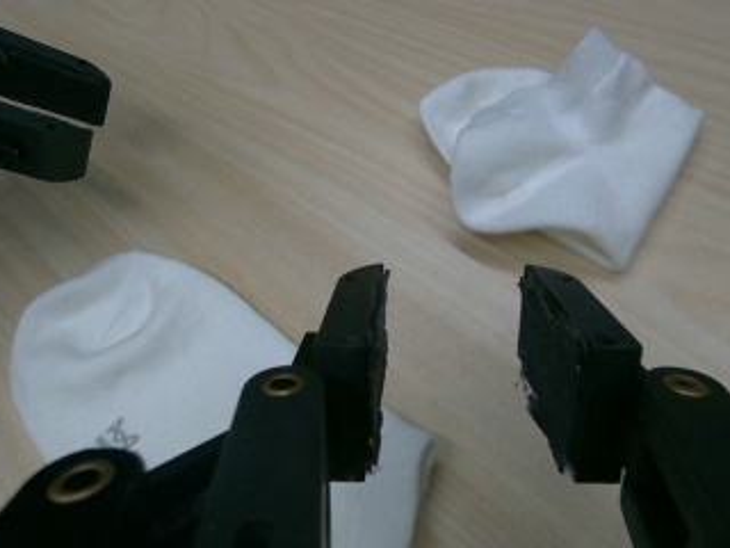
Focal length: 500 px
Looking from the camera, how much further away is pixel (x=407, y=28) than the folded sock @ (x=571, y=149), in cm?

About 8.1 cm

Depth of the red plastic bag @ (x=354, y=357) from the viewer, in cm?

This image doesn't seem to have a red plastic bag in it.

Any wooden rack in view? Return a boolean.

False

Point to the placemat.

I'd need a view that shows the placemat, and this one doesn't.

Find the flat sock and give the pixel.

(x=142, y=343)

